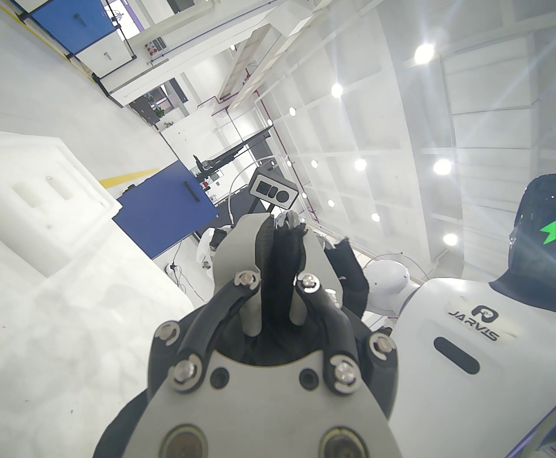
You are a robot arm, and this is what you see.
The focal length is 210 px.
Let me know the depth of the point at x=437, y=47.
A. 216 cm B. 398 cm C. 734 cm
Answer: A.
What distance is the black cloth at x=278, y=269 from the camera at?
A. 7 cm B. 11 cm
Answer: B.
Tell me the distance from the viewpoint to the point at x=164, y=17.
A. 587 cm B. 280 cm C. 405 cm D. 851 cm
Answer: C.
Which of these two is further from the camera: the point at x=270, y=5, the point at x=239, y=95?
A. the point at x=270, y=5 B. the point at x=239, y=95
Answer: B.
I'd like the distance from the camera to the point at x=400, y=31.
A. 239 cm B. 413 cm C. 715 cm
Answer: A.
I need to know: is the point at x=473, y=388 over 59 cm from the camera?
A. Yes B. No
Answer: B.
Find the depth of the point at x=101, y=242.
A. 43 cm B. 26 cm
Answer: A.
